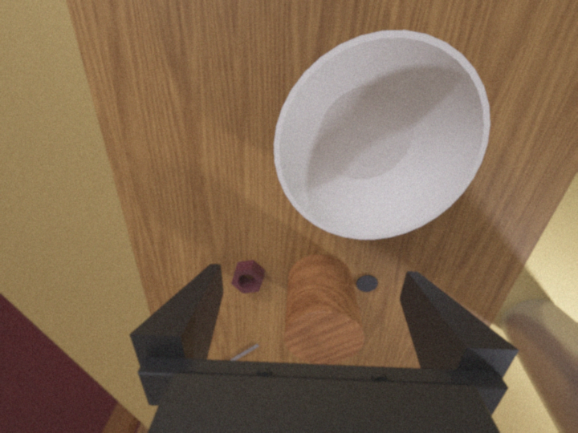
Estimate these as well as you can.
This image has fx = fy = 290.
| pixel (x=571, y=82) observed depth | 18.3 cm |
| pixel (x=417, y=220) observed depth | 19.0 cm |
| the nut at (x=247, y=282) observed depth | 26.8 cm |
| the bowl at (x=381, y=135) observed depth | 19.9 cm |
| the coin at (x=367, y=283) observed depth | 26.7 cm |
| the cup at (x=547, y=356) observed depth | 22.9 cm |
